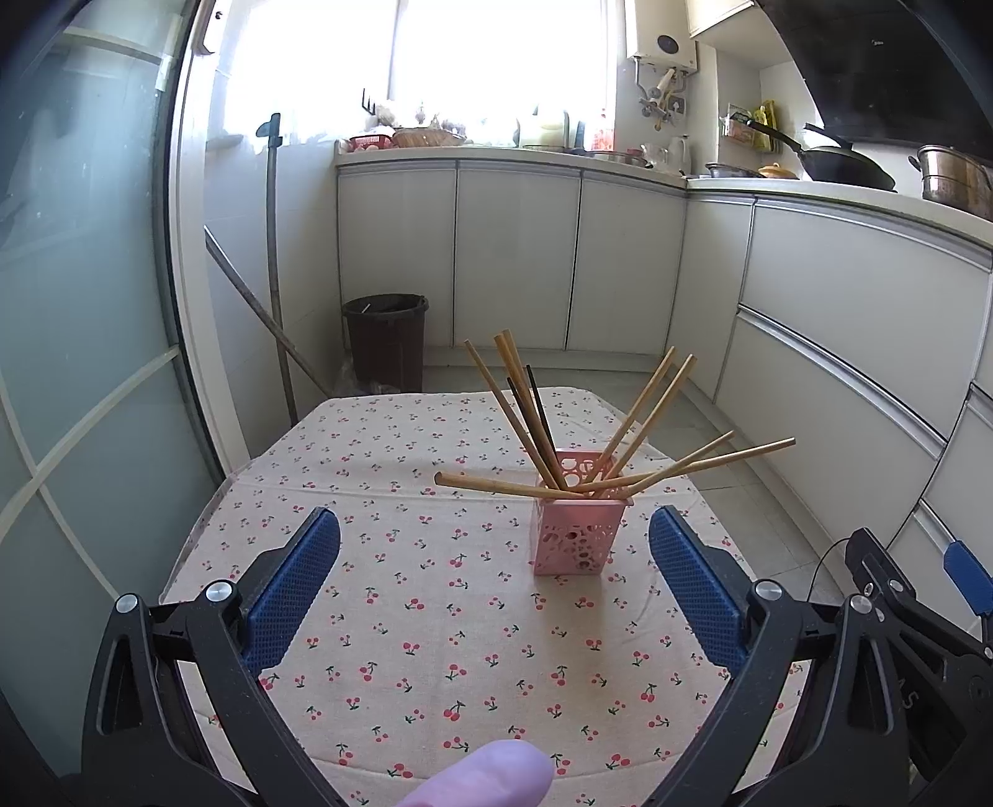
- 3D distance between the pink perforated square plastic holder seen at (574, 533) and the dark brown waste bin seen at (384, 323): 84 centimetres.
- the dark brown waste bin_width: 22 centimetres.
- the pale chopstick seen at (663, 365) vs the dark brown waste bin nearer: The pale chopstick.
- depth of the pink perforated square plastic holder: 31 centimetres.
